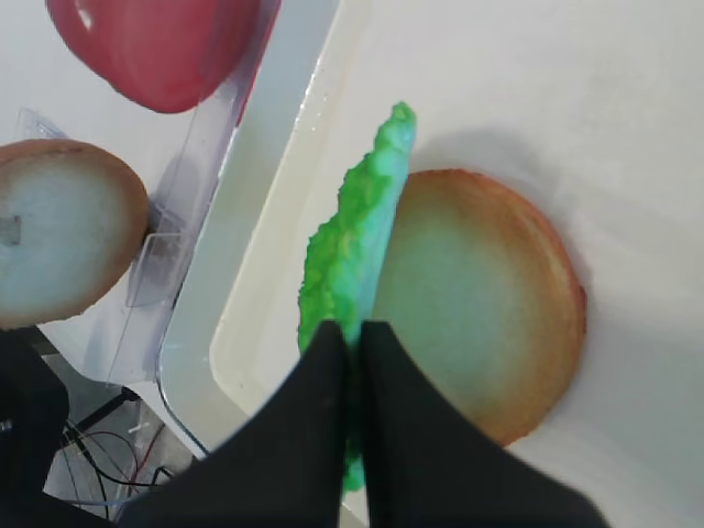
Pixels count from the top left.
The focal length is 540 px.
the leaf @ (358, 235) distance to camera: 12.6 cm
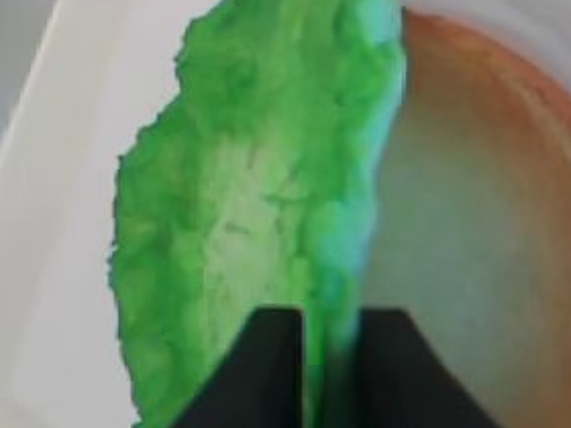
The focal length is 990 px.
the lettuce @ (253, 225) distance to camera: 13.7 cm
